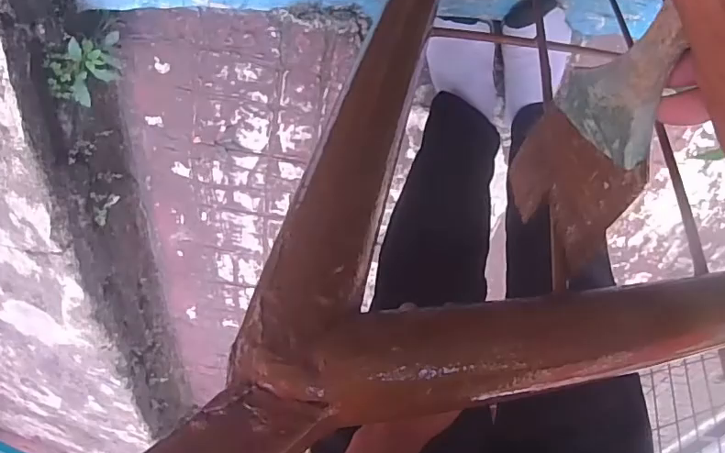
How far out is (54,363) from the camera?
1036 mm

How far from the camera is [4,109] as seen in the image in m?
0.543

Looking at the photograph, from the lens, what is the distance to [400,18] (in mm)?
402

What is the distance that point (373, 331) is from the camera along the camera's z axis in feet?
0.683

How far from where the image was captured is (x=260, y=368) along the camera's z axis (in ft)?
0.634

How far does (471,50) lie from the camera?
84.7 cm

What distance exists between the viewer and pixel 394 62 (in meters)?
0.357

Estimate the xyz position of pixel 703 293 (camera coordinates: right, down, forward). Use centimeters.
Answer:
(14.9, 3.0, 21.6)

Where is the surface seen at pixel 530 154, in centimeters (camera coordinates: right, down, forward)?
(8.9, -3.9, 29.2)

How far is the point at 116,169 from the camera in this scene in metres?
0.837

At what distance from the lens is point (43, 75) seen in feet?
1.926

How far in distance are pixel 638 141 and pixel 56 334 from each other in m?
1.026

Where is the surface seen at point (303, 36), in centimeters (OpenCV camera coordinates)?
(-8.2, -25.0, 71.8)
